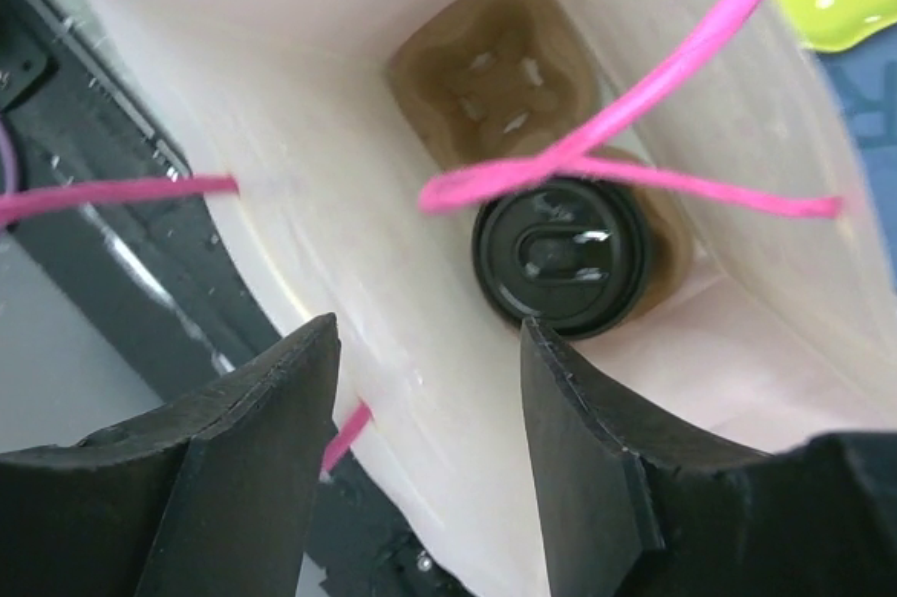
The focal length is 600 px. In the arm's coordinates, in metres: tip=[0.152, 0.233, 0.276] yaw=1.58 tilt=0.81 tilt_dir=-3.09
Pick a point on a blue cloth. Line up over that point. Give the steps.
Blue cloth: pixel (880, 77)
Where the gripper would land: (462, 260)
Gap right in the picture: about 0.276 m
Gap up in the picture: about 0.123 m
Picture right, in the arm's axes = (cos(yaw), sin(yaw)) = (cos(1.58), sin(1.58)) = (-0.009, 1.000)
Picture up, in the arm's axes = (-sin(yaw), cos(yaw)) = (-1.000, -0.009)
Move = gap right * picture right + gap up * picture up = 0.276 * (-0.009, 1.000) + 0.123 * (-1.000, -0.009) = (-0.125, 0.275) m
Target = tip + move = (0.152, 0.233) + (-0.125, 0.275) = (0.027, 0.508) m
Length of the move = sqrt((-0.125)^2 + 0.275^2) = 0.302 m
Lined up already (within 0.02 m)? 0.302 >= 0.02, so no
